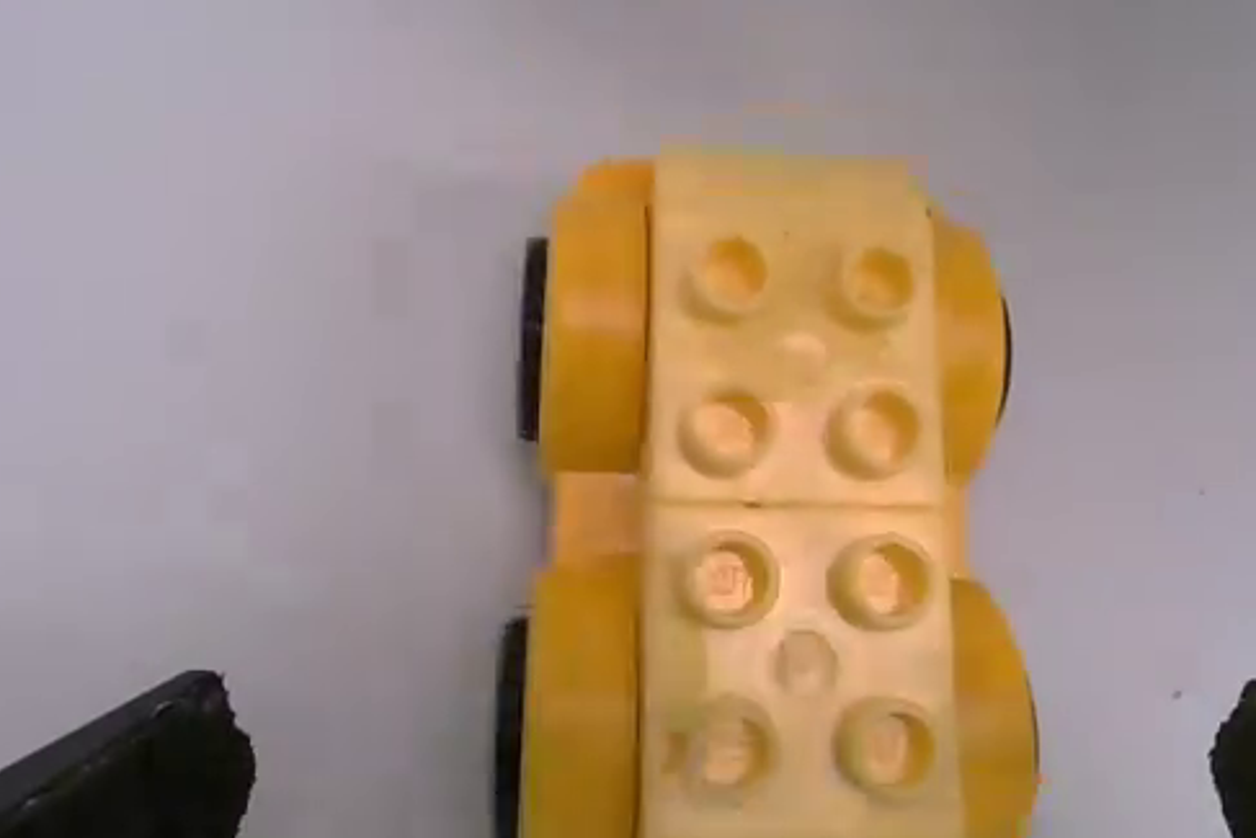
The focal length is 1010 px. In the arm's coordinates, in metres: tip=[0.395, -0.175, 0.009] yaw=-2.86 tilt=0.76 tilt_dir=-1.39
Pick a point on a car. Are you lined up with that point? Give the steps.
Car: at (800, 591)
Where the gripper would land if it went straight down: (728, 736)
Error right in the image: about 0.007 m
Error up in the image: about 0.014 m
Image right, in the arm's axes = (cos(yaw), sin(yaw)) = (cos(-2.86), sin(-2.86)) = (-0.961, -0.278)
Image up, in the arm's axes = (-sin(yaw), cos(yaw)) = (0.278, -0.961)
Move = error right * image right + error up * image up = 0.007 * (-0.961, -0.278) + 0.014 * (0.278, -0.961) = (-0.003, -0.015) m
Target = tip + move = (0.395, -0.175) + (-0.003, -0.015) = (0.392, -0.190) m
Length of the move = sqrt((-0.003)^2 + (-0.015)^2) = 0.015 m
Lined up (within 0.02 m)? 0.015 < 0.02, so yes
